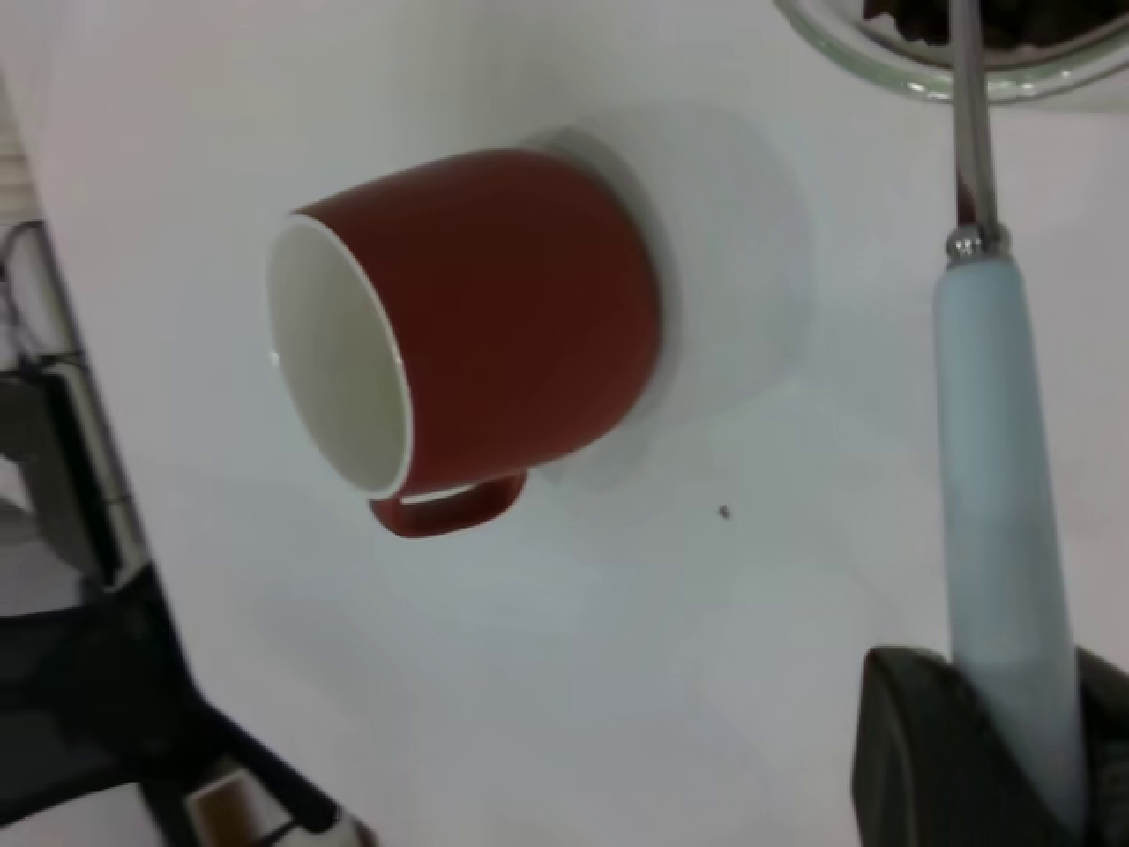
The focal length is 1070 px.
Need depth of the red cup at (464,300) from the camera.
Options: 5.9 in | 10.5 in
10.5 in
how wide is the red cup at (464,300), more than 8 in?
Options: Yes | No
No
